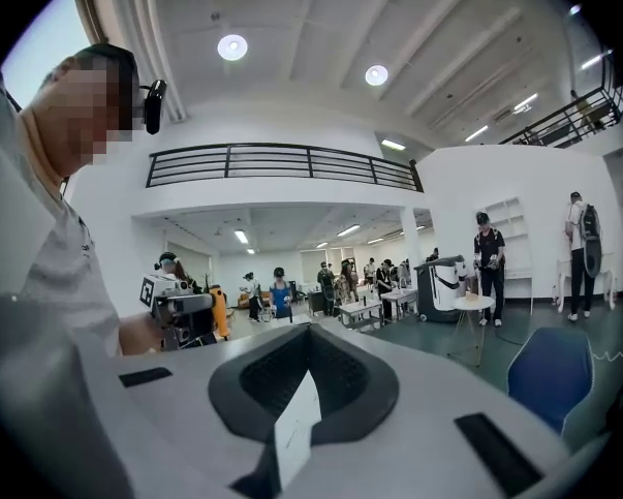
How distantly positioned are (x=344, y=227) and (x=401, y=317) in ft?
10.440

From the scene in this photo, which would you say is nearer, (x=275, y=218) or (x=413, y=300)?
(x=413, y=300)

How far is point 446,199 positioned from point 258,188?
3974mm

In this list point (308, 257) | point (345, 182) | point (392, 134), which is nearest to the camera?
point (345, 182)

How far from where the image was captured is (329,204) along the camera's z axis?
2654mm

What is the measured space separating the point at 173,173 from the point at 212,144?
0.928 meters

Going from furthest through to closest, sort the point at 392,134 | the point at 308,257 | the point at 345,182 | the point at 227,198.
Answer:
the point at 308,257
the point at 392,134
the point at 345,182
the point at 227,198

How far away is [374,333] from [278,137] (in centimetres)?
417.5

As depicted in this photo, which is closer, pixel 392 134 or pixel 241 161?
pixel 241 161

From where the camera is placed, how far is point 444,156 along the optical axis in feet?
8.634

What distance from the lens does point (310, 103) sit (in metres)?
2.915

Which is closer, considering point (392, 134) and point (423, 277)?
point (423, 277)

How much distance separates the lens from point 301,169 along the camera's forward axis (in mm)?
2697

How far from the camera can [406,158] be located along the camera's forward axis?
545.5cm

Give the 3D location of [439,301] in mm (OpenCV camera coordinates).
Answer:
(2138, 868, 2114)

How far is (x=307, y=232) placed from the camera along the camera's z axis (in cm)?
520.9

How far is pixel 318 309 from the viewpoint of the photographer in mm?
4992

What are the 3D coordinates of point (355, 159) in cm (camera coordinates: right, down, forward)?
(100.2, -202.1, 314.9)

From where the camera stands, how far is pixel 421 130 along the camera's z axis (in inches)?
161.45

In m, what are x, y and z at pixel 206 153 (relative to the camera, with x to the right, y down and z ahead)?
(-1.935, -1.764, 2.264)

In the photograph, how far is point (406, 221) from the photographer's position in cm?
315.6

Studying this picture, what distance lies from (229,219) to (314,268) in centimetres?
415.6

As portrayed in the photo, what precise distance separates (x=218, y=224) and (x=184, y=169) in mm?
1568
